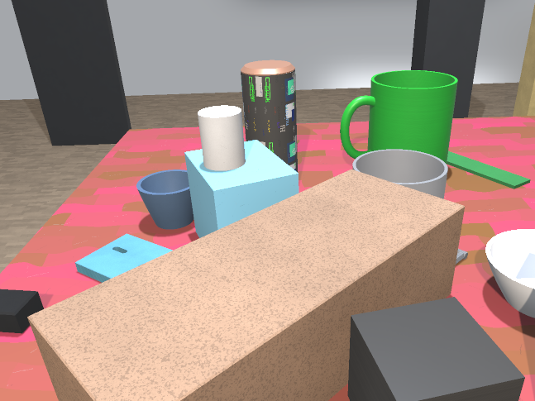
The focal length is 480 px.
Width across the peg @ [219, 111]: 3.4 centimetres
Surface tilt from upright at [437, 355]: 90°
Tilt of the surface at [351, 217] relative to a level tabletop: 0°
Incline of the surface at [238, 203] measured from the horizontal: 90°
